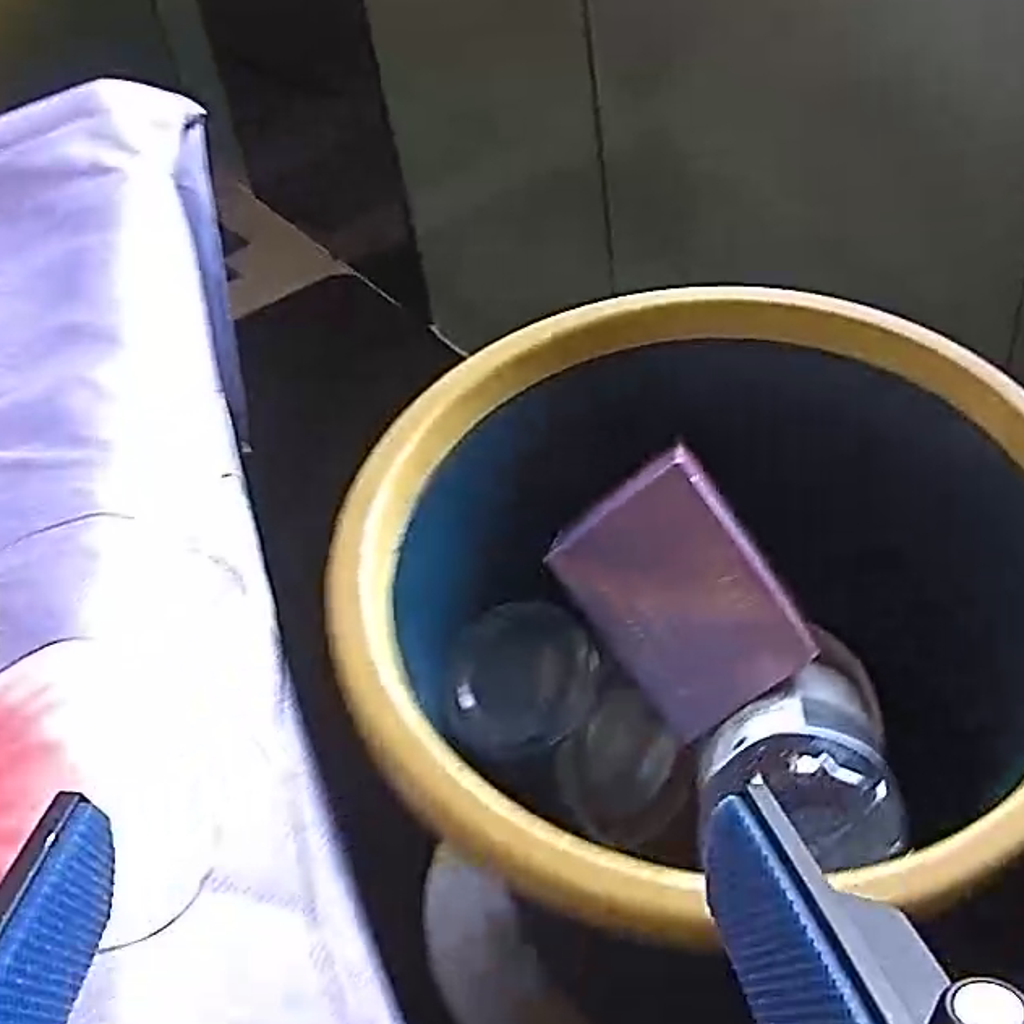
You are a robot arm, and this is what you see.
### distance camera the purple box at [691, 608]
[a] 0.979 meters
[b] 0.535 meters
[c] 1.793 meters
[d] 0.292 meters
[d] 0.292 meters

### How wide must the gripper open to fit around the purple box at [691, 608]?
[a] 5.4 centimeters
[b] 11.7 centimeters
[a] 5.4 centimeters

